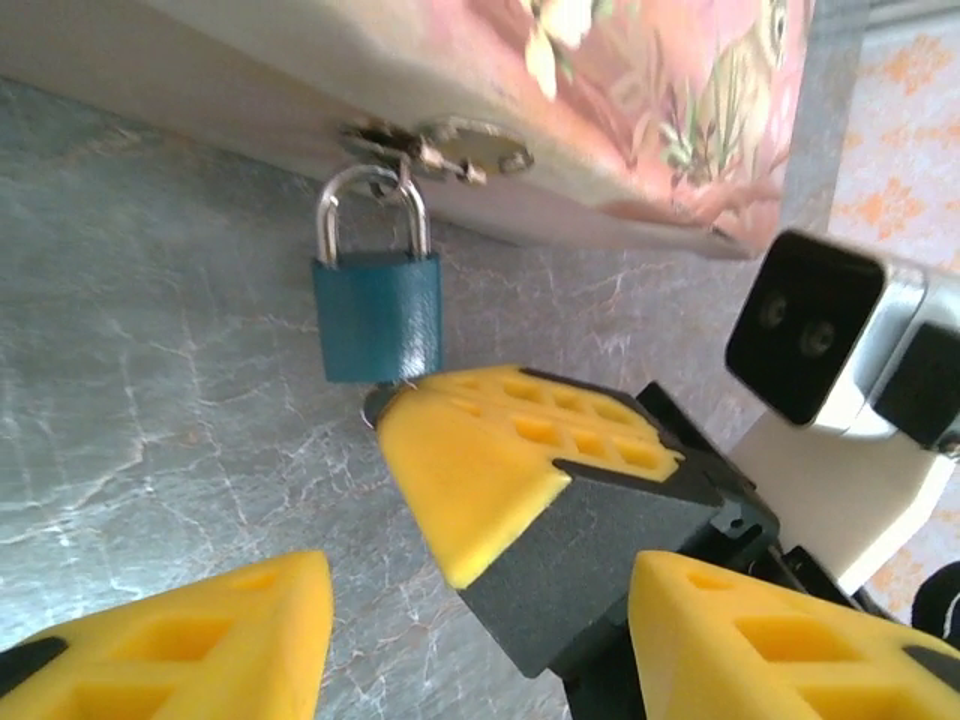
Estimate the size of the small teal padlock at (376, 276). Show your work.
Physical span ≈ 4.1 cm
Opposite edges: (373, 165), (380, 381)
Apparent span = √((380 − 373)² + (381 − 165)²) = 216 px
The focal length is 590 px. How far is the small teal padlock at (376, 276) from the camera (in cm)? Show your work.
Depth = focal length × physical span ÷ apparent span = 590 × 4.1 ÷ 216 = 11.2 cm
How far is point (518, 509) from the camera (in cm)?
11.3
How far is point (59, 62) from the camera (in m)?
0.095
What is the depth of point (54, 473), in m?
0.122
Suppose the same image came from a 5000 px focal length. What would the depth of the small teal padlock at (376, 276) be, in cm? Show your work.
Depth = focal length × physical span ÷ apparent span = 5000 × 4.1 ÷ 216 = 94.9 cm
